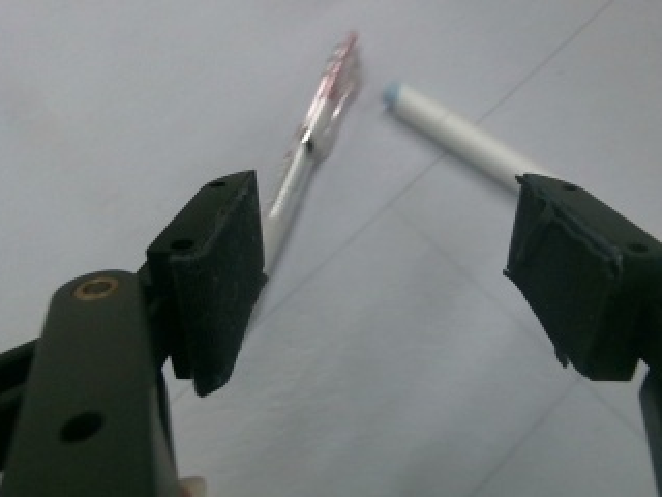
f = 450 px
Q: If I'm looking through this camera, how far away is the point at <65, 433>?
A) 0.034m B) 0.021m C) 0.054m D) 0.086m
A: C) 0.054m
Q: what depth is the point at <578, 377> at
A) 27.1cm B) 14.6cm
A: B) 14.6cm
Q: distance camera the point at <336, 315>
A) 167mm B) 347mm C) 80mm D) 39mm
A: A) 167mm
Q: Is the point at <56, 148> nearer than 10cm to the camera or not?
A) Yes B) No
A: B) No
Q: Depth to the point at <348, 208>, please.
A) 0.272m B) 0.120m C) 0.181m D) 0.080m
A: C) 0.181m
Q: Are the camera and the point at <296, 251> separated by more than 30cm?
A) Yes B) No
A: B) No
